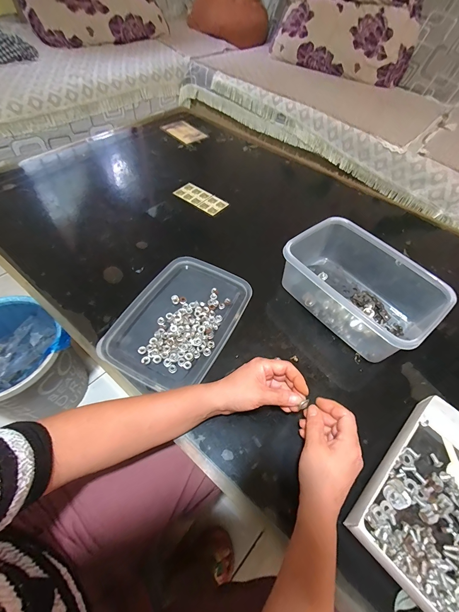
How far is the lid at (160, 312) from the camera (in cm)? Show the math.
Opposite edges: (213, 265), (137, 381)
Physical size: about 23.0 cm
Size in pixels = sqrt((213 - 137)^2 + (381 - 265)^2) = 139 px
Focal length: about 280 px
Depth = focal length * physical size / size in pixels = 280 * 23.0 / 139 = 46.3 cm
